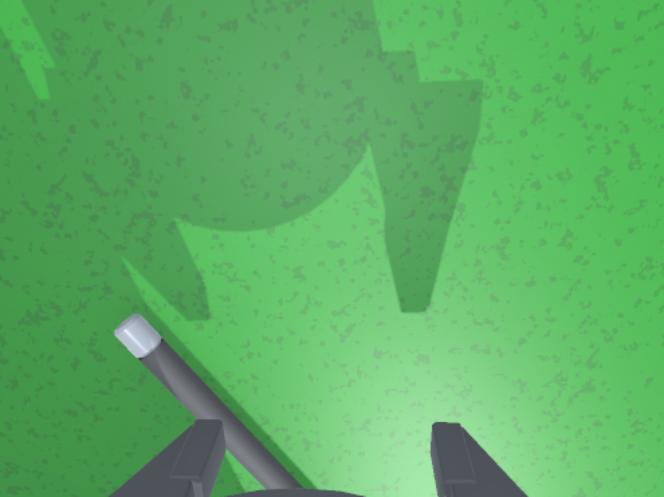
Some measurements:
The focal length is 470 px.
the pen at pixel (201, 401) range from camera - 156 mm
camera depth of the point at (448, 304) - 149 mm
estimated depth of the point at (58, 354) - 161 mm
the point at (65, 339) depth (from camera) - 159 mm
